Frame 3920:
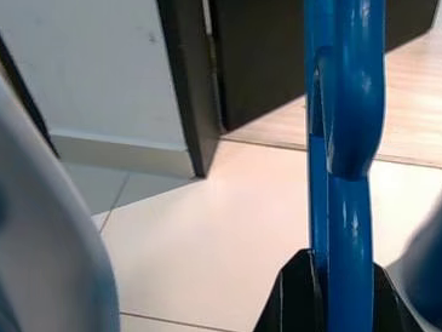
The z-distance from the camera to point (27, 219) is 42.5 cm.
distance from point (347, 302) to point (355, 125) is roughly 2.4 cm
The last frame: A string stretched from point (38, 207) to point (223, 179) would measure 74.3 cm.
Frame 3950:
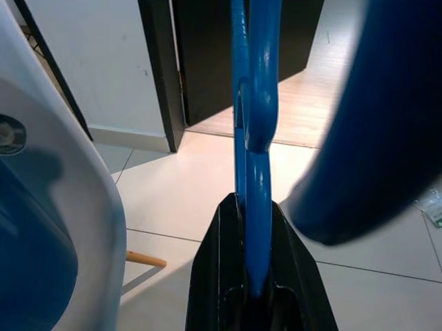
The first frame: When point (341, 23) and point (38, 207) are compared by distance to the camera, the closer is point (341, 23).
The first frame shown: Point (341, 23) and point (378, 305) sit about 4.5 cm from each other.
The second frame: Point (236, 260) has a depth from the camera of 7.1 cm.
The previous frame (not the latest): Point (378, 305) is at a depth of 7.7 cm.
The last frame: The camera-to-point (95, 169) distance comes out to 42.2 cm.
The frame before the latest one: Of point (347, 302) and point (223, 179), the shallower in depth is point (347, 302).
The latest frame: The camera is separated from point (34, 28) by 84.7 cm.
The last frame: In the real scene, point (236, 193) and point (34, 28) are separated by 103.1 cm, point to point.
